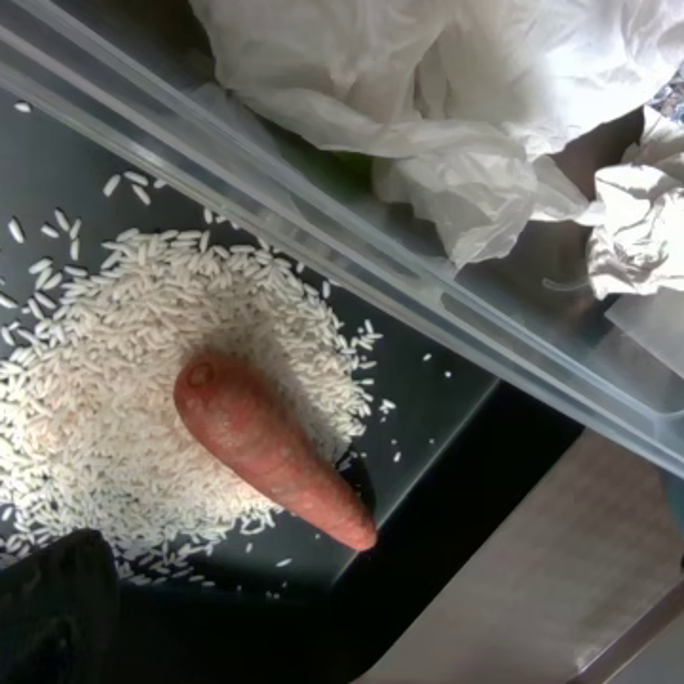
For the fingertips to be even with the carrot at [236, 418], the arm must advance 3.2 in.
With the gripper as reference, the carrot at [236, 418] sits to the left.
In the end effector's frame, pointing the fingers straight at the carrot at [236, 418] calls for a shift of 1.8 in to the left and 1.1 in down.
